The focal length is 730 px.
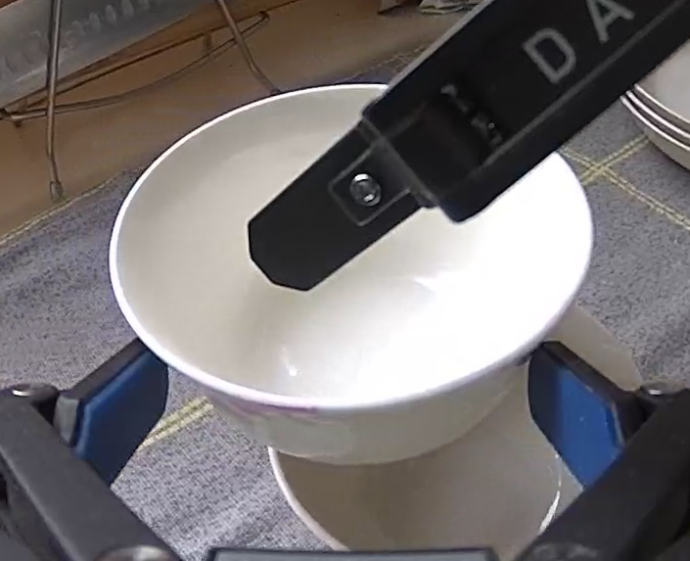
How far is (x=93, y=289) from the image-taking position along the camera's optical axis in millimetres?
313

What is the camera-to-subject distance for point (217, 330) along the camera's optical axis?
0.555 ft

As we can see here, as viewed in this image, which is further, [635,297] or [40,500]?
[635,297]

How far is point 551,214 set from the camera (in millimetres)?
161

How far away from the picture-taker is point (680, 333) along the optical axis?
0.27 metres

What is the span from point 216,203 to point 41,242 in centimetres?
18.9

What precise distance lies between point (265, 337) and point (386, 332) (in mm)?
29

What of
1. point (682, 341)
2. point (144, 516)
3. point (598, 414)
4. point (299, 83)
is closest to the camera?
point (598, 414)

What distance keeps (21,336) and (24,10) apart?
160 millimetres

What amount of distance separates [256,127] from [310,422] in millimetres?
95

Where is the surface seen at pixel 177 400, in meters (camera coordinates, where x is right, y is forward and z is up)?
(-0.063, 0.269, -0.046)

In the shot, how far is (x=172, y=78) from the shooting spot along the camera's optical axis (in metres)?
0.45

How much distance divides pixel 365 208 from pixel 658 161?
0.30 metres

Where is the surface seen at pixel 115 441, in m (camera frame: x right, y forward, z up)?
(-0.039, 0.120, -0.029)

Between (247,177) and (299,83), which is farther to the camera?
(299,83)

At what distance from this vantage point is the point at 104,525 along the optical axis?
7.0cm

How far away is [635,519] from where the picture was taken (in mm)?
70

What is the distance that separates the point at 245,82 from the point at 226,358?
1.000 ft

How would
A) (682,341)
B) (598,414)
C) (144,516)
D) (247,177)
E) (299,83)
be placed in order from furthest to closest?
(299,83) > (682,341) > (144,516) > (247,177) > (598,414)

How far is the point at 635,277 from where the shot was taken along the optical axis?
0.30m

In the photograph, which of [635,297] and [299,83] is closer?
[635,297]

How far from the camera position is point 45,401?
108mm

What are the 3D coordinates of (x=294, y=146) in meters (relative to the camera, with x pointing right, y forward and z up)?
(-0.014, 0.195, 0.036)
